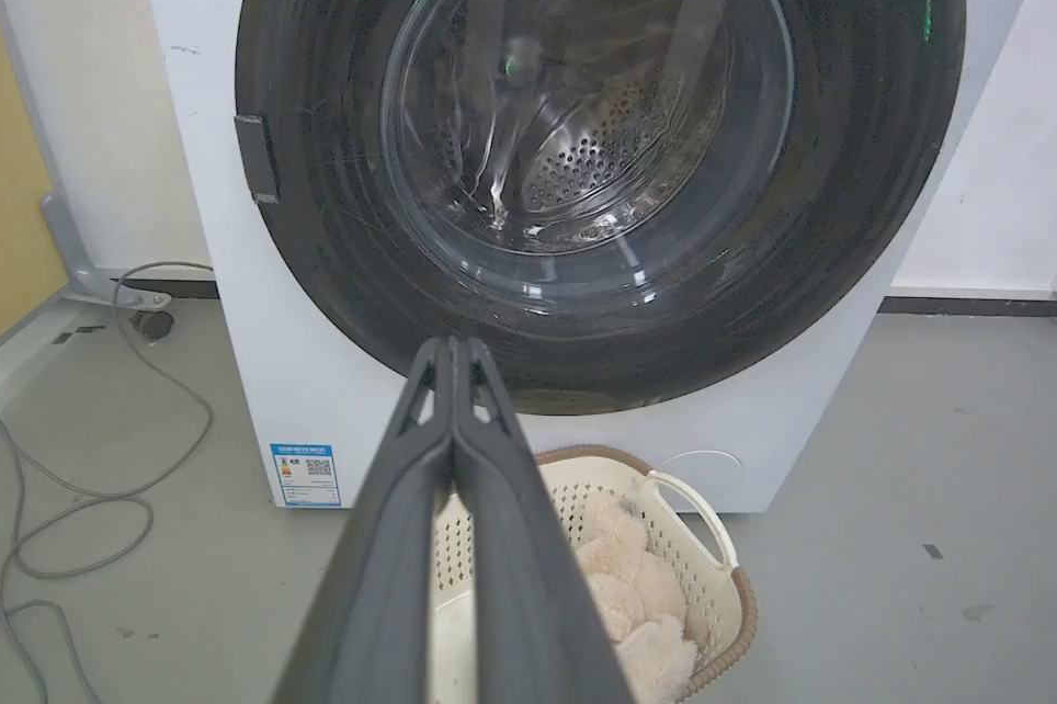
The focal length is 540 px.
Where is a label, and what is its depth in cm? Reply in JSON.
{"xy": [305, 474], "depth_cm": 63.6}
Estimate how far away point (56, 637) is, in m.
0.57
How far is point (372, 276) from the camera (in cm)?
45.6
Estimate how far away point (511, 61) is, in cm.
42.3
